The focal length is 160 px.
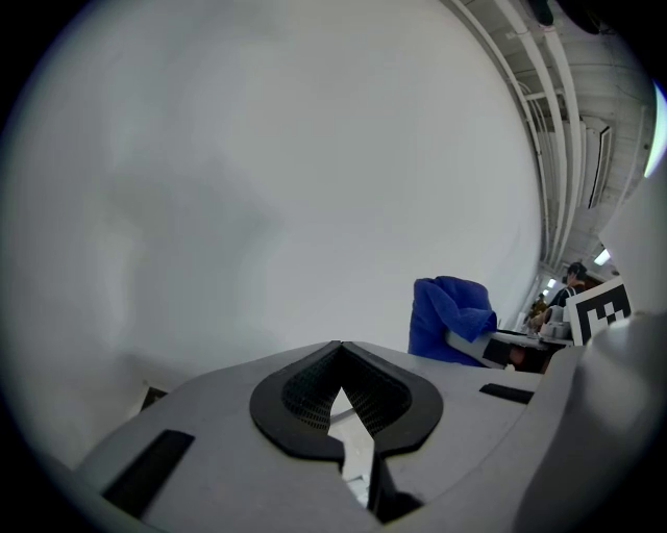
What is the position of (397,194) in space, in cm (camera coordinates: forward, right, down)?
(39.6, 16.8, -19.9)

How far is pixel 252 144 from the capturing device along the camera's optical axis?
0.831 ft

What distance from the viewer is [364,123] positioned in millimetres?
306

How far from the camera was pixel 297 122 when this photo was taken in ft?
0.86

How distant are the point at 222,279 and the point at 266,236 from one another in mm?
142

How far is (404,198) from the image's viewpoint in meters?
0.41

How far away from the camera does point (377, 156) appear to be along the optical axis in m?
0.35

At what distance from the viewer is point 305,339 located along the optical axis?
1.352ft

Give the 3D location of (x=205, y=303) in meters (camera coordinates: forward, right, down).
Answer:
(0.306, -0.310, 0.090)

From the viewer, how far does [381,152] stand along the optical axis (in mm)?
347

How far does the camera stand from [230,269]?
0.31 metres

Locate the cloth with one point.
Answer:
(447, 316)
